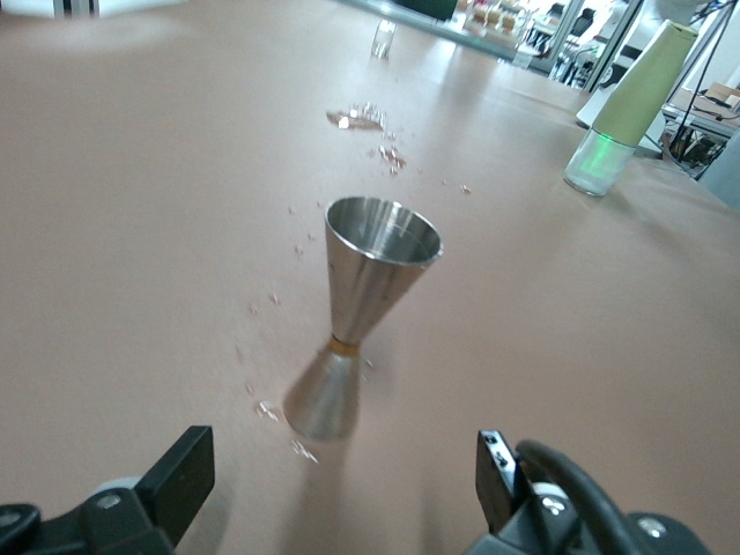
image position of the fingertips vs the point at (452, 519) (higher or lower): higher
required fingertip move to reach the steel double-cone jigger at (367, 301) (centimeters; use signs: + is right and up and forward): [1, 5, 1]
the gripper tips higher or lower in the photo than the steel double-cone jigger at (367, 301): lower
